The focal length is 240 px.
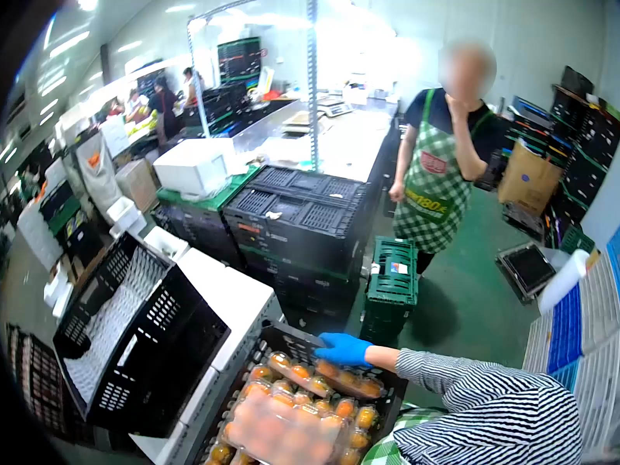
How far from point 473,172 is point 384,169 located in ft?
5.416

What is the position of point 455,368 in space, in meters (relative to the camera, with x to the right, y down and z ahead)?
(0.224, 0.221, 0.279)

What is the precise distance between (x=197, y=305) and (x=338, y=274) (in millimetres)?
636

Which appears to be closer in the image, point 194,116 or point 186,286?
point 186,286

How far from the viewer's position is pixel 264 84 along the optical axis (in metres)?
3.644

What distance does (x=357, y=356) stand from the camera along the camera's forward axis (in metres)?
0.375

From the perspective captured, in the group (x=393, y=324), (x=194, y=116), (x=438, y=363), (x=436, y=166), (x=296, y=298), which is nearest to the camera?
(x=438, y=363)

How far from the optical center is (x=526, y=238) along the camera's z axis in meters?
1.974

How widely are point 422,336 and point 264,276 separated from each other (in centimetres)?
126.8

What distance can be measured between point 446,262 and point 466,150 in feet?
5.786

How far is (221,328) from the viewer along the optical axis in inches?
32.61

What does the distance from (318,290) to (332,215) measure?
53.4 cm

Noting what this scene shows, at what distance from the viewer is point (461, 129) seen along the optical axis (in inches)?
26.61

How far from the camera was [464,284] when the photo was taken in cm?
194.5

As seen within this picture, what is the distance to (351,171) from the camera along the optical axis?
1362 mm

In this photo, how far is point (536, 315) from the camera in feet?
4.456

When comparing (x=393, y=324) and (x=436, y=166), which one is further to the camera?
(x=393, y=324)

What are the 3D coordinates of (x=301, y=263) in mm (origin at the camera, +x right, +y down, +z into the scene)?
(-43, 147, 1145)

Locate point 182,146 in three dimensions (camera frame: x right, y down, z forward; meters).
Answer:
(-0.806, -0.522, 1.255)

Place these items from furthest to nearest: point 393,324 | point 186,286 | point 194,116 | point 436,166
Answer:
1. point 194,116
2. point 393,324
3. point 436,166
4. point 186,286

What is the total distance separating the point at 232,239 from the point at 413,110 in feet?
3.845

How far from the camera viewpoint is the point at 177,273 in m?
0.600

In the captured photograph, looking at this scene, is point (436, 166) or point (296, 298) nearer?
point (436, 166)
